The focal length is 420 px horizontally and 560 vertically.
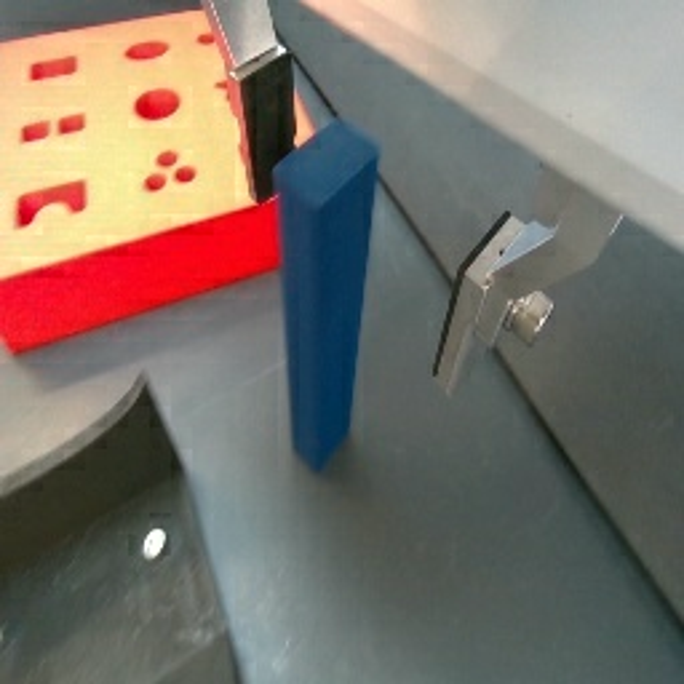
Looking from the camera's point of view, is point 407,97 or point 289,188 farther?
point 407,97

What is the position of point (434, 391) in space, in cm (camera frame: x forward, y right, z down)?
(27.6, 6.6, 2.4)

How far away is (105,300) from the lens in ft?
0.904

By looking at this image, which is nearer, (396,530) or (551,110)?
(551,110)

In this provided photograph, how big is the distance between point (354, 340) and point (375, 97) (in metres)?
0.247

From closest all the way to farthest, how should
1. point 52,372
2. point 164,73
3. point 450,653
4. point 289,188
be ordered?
point 289,188 → point 450,653 → point 52,372 → point 164,73

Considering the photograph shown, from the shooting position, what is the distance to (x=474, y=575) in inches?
8.82

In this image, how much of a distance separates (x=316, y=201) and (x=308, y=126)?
21.3 cm

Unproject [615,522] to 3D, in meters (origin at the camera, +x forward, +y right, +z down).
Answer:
(0.231, 0.158, 0.076)

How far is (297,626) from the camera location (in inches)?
8.26

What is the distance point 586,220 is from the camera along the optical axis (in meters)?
0.087

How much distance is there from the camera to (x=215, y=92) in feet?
1.100

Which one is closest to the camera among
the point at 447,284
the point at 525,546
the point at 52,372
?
the point at 525,546

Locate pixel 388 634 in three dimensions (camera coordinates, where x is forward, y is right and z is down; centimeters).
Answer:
(21.0, 2.8, 11.1)

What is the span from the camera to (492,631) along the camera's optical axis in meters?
0.212

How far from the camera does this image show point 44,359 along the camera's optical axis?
0.274 meters

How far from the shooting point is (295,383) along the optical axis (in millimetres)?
200

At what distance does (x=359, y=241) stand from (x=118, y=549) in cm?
17.4

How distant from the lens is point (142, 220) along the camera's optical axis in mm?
264

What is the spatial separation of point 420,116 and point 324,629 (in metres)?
0.293

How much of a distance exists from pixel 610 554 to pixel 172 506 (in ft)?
0.803

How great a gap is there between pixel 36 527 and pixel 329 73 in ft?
1.235
